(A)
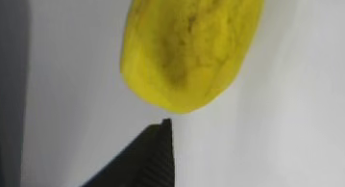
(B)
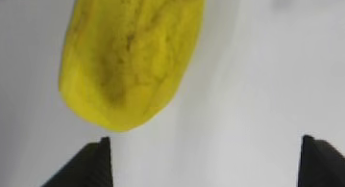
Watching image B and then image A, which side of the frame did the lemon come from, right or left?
left

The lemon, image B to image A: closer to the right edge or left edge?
right edge

